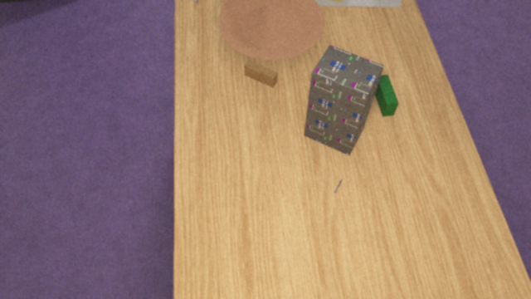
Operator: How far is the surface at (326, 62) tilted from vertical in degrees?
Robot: 90 degrees.
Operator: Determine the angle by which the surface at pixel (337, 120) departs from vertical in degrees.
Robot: 0 degrees.
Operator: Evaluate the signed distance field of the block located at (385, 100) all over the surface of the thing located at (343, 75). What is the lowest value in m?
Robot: 0.048m.
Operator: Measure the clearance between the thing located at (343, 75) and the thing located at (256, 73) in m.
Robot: 0.103m.
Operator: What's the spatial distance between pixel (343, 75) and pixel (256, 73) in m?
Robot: 0.246m.
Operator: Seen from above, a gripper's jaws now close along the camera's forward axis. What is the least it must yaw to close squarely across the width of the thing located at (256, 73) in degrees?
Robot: 30 degrees.
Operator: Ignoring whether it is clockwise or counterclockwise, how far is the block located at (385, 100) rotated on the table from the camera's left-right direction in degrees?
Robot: 81 degrees.
